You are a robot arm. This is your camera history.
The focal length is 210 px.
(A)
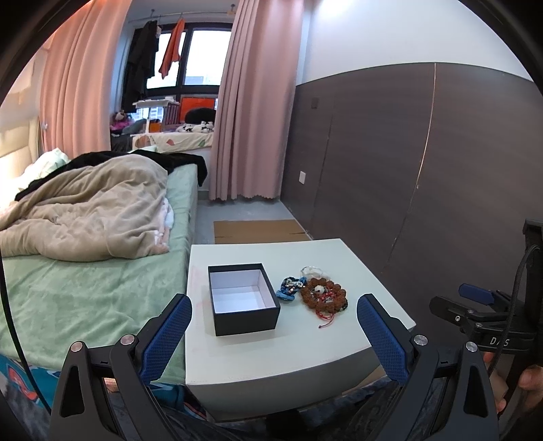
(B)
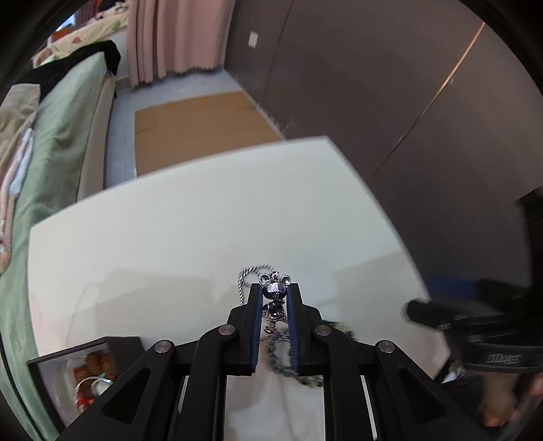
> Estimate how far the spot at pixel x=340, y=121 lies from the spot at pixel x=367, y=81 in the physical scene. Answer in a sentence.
That's roughly 0.19 m.
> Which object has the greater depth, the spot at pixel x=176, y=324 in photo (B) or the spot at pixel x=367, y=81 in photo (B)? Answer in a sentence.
That's the spot at pixel x=367, y=81 in photo (B).
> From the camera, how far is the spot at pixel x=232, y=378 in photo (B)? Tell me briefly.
0.13 m or so.
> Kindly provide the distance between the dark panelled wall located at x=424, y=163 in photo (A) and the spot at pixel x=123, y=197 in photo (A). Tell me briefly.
Roughly 1.06 m.
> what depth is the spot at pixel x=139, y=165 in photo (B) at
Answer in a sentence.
It's roughly 0.70 m from the lens.
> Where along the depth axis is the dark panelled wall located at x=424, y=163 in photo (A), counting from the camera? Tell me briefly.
0.60 m from the camera.
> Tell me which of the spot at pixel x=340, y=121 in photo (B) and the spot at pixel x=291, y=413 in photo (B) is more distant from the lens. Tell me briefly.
The spot at pixel x=340, y=121 in photo (B), by depth.
